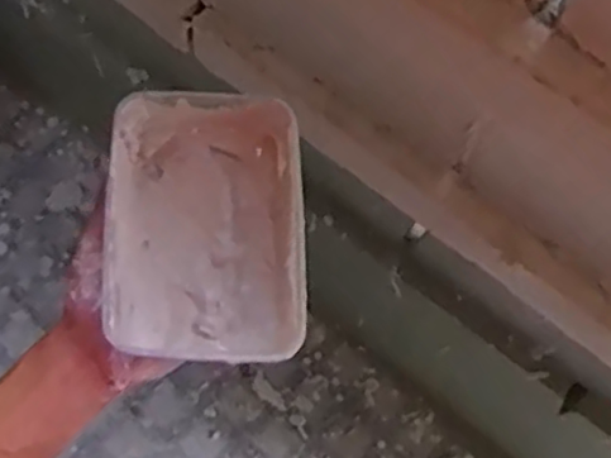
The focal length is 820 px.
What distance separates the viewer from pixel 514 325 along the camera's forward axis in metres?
1.086

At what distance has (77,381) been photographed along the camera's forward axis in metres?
0.482

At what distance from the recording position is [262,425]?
155.2cm

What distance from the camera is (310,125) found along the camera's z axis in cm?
92.0

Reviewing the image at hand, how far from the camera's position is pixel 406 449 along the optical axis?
159.3 cm

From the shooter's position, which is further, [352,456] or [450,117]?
[352,456]

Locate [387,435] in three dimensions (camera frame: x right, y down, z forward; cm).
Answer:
(15.7, 39.6, 157.8)

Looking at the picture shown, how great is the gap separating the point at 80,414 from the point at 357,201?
2.134 ft

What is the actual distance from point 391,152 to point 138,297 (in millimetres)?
451

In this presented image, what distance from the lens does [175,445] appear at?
1524 mm

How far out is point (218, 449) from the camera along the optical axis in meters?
1.531

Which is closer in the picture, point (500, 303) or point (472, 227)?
point (472, 227)

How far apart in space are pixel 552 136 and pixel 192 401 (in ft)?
3.354

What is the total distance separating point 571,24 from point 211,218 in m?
0.288

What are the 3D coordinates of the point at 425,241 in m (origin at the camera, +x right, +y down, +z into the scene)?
(0.159, 0.016, 1.093)

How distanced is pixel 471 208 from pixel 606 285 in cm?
15.5

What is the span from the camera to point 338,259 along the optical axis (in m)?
1.642

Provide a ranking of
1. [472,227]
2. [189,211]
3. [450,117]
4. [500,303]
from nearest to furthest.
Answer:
1. [189,211]
2. [450,117]
3. [472,227]
4. [500,303]

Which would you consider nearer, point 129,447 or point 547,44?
point 547,44

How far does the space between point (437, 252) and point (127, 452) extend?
2.487ft

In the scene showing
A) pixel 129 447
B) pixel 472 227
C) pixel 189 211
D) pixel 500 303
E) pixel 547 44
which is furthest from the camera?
pixel 129 447

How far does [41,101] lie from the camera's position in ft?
5.477

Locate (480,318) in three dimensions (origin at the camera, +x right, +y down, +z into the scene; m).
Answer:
(0.235, 0.120, 1.117)
